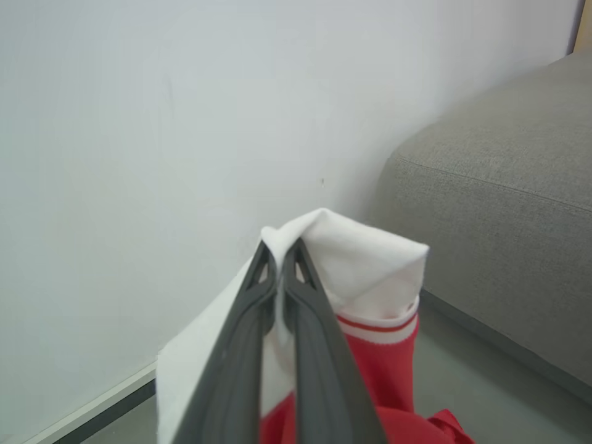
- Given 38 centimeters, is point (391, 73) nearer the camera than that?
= No.
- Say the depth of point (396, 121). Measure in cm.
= 69.6
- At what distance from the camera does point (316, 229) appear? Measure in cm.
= 12.0
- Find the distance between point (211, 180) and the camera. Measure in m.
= 0.475
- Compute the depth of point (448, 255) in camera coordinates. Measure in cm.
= 46.9
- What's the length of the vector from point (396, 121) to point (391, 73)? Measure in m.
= 0.105
